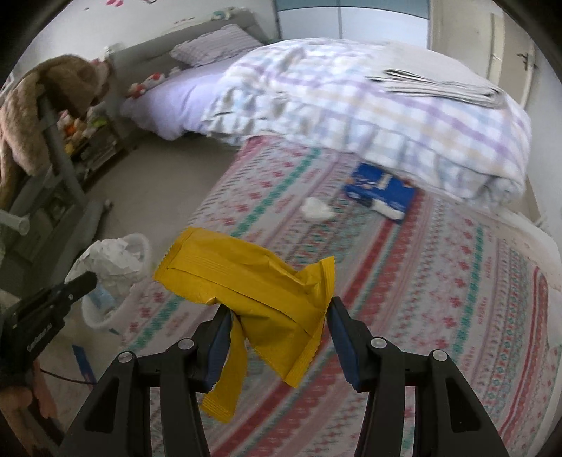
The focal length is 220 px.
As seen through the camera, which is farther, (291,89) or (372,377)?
(291,89)

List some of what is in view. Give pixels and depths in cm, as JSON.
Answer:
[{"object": "yellow wrapper", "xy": [253, 285], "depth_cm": 10.8}, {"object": "folded checked quilt", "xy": [368, 113], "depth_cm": 24.9}, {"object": "white crumpled tissue", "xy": [318, 209], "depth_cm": 26.2}, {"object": "bed", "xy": [456, 299], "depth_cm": 19.2}, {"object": "blue packet", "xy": [381, 190], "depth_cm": 25.9}]

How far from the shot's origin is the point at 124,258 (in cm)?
17.6

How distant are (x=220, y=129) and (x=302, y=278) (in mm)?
461

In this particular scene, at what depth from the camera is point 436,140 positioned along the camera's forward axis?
20.7cm

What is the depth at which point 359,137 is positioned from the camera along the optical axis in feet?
0.88

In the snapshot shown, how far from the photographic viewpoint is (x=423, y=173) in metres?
0.24

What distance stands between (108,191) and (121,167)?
263 mm

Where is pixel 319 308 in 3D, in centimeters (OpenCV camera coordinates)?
(1.9, 3.2, 10.8)

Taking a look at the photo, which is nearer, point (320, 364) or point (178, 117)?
point (320, 364)

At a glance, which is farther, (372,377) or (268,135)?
(268,135)

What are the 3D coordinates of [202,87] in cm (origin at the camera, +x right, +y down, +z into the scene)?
(-26.3, -52.2, 53.2)

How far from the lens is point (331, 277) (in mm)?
114

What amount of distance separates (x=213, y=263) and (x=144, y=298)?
0.20 metres

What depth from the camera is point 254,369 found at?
0.615ft

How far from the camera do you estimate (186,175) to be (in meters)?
0.89

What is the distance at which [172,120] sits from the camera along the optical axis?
2.393ft

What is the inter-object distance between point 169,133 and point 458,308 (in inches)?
46.72
